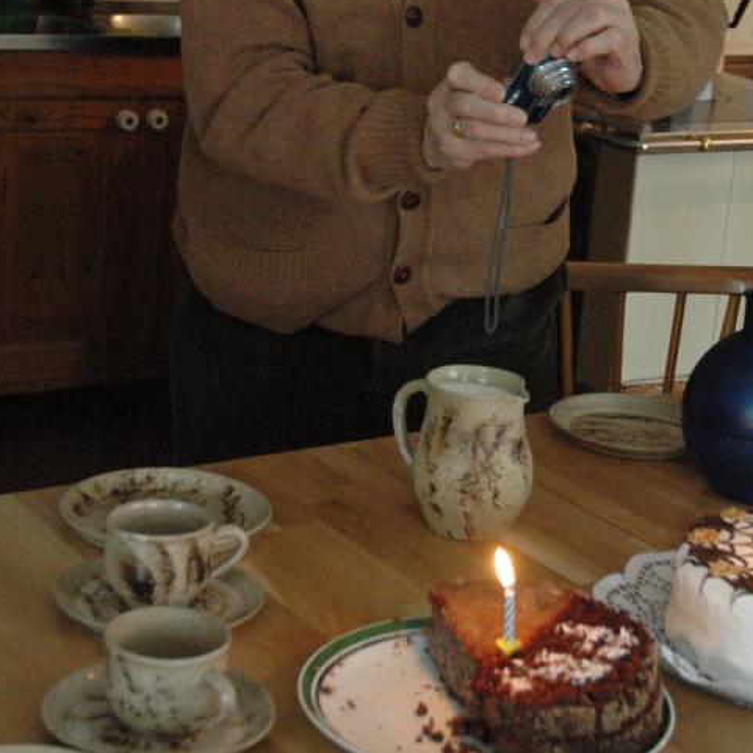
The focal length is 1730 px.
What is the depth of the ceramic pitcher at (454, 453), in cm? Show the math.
Edges: (462, 365), (462, 542)
Actual size ≈ 14.0 cm
Apparent size = 542 - 365 = 177 px
Distance from the camera = focal length × actual size / apparent size = 1730 × 14.0 / 177 = 136.8 cm
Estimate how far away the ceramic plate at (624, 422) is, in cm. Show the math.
Edges: (548, 417), (682, 428)
Actual size ≈ 13.1 cm
Apparent size = √((682 - 548)² + (428 - 417)²) = 134 px
Distance from the camera = focal length × actual size / apparent size = 1730 × 13.1 / 134 = 169.1 cm
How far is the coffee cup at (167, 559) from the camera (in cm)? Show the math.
Edges: (102, 549), (248, 549)
Actual size ≈ 9.9 cm
Apparent size = 248 - 102 = 146 px
Distance from the camera = focal length × actual size / apparent size = 1730 × 9.9 / 146 = 117.3 cm
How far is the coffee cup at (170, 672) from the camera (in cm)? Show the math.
Edges: (104, 681), (234, 681)
Actual size ≈ 7.9 cm
Apparent size = 234 - 104 = 130 px
Distance from the camera = focal length × actual size / apparent size = 1730 × 7.9 / 130 = 105.1 cm
